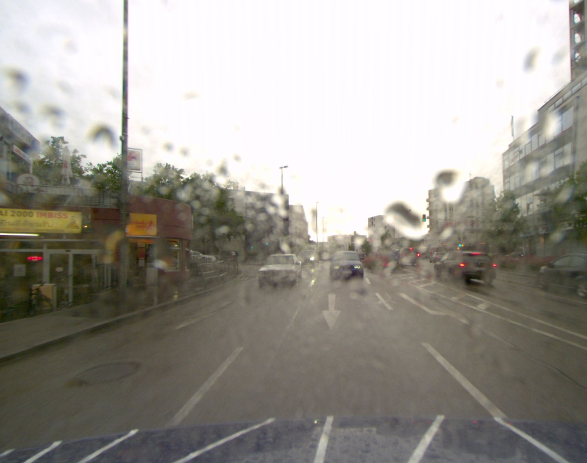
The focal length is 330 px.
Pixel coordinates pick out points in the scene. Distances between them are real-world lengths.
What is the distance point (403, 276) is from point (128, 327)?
14518 millimetres

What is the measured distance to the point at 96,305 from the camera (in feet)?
33.2

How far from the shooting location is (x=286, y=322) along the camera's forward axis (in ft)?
24.9

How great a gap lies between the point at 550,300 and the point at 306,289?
8.65 m

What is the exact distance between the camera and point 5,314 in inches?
412

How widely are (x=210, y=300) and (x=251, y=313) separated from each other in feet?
10.5

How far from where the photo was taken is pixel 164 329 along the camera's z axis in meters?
7.49

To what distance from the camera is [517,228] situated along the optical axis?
124ft

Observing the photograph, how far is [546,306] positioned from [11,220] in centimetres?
1733

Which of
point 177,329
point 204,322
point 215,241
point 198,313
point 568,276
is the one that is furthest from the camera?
point 215,241

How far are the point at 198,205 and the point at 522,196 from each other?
47.3m

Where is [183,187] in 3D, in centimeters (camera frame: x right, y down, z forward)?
(-1670, -658, 5393)

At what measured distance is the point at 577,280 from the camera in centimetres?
937

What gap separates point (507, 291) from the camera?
11.4m

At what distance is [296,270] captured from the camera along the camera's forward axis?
48.9 ft

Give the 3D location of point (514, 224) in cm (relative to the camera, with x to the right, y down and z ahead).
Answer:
(2763, -89, 3785)

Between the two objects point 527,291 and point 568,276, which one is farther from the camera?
point 527,291

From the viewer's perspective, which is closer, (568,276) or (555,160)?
(568,276)

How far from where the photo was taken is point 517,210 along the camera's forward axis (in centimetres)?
3766

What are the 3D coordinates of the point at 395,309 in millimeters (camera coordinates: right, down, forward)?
(2782, 2113, 8467)

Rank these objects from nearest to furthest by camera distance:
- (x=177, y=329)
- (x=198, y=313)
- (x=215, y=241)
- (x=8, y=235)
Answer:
1. (x=177, y=329)
2. (x=198, y=313)
3. (x=8, y=235)
4. (x=215, y=241)

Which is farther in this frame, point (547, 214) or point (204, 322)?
point (547, 214)

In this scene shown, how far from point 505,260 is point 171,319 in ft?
97.9
